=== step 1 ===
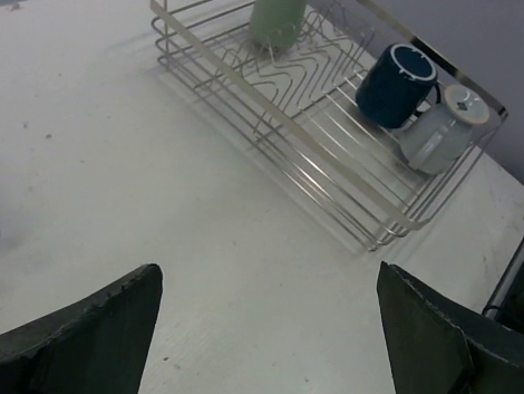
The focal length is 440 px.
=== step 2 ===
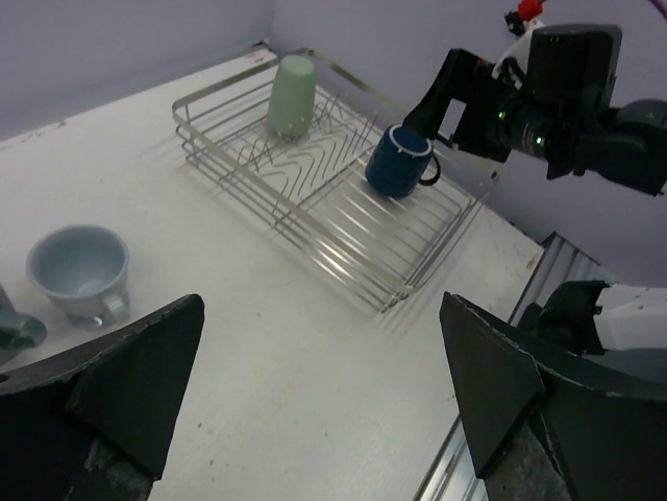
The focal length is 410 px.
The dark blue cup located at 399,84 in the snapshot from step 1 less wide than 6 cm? No.
